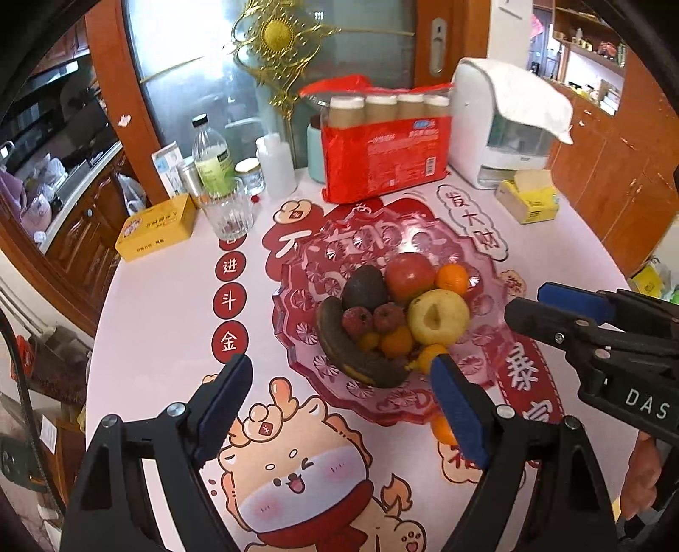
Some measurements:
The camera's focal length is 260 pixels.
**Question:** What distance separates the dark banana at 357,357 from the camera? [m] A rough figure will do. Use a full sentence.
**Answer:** From the viewpoint of this photo, the dark banana at 357,357 is 0.25 metres away.

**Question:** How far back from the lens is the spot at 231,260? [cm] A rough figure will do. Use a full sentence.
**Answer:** Seen from the camera, the spot at 231,260 lies at a depth of 41 centimetres.

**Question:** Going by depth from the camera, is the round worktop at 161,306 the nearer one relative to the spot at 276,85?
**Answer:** yes

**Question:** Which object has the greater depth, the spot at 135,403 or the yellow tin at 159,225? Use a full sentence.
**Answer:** Between the spot at 135,403 and the yellow tin at 159,225, the more distant from the lens is the yellow tin at 159,225.

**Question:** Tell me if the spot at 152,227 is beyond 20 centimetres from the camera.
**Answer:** yes

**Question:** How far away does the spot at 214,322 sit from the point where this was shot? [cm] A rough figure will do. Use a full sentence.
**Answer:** The spot at 214,322 sits 34 centimetres from the camera.

